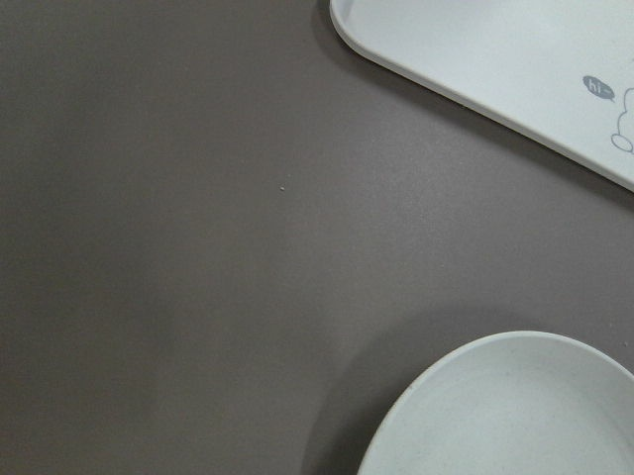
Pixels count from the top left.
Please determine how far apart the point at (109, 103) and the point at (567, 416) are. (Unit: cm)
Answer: 28.4
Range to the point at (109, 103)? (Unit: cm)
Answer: 22.7
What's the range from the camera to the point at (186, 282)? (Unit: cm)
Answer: 21.2
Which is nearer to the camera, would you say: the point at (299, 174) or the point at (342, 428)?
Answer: point at (342, 428)
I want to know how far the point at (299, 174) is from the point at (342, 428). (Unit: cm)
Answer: 12.8
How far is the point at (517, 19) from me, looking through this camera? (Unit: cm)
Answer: 32.9
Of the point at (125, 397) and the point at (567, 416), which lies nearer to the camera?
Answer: point at (125, 397)
